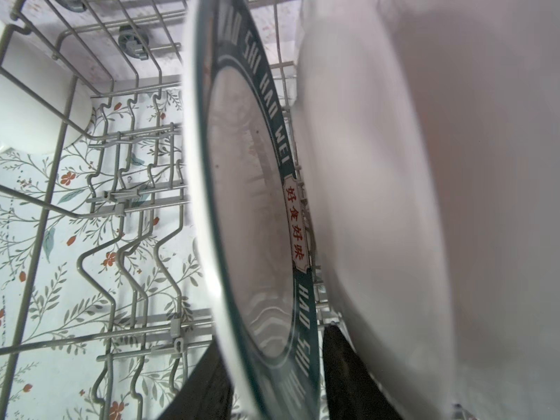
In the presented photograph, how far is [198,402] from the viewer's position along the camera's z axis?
6.2 cm

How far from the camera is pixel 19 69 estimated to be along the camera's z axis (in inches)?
7.97

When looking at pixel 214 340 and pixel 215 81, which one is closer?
pixel 215 81

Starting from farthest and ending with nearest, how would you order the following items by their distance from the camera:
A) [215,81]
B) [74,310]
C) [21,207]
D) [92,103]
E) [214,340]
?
[92,103], [21,207], [74,310], [214,340], [215,81]

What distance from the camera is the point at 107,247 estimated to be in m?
0.228

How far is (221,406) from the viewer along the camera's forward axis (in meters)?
0.066

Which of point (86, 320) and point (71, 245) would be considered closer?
point (86, 320)

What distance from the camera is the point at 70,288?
219 millimetres

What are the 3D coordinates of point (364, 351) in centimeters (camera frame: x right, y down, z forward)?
(2.7, 4.2, 7.6)

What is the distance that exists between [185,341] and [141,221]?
0.114 metres

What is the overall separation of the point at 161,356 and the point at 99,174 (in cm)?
18.7

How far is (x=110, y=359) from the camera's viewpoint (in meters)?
0.197

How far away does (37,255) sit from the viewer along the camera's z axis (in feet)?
0.758

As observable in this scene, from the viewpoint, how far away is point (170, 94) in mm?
278

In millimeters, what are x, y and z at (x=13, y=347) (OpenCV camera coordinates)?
(-232, 112, 206)

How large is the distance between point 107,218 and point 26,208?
9.6cm

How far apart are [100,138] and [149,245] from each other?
14.0cm

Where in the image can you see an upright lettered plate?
[254,217]
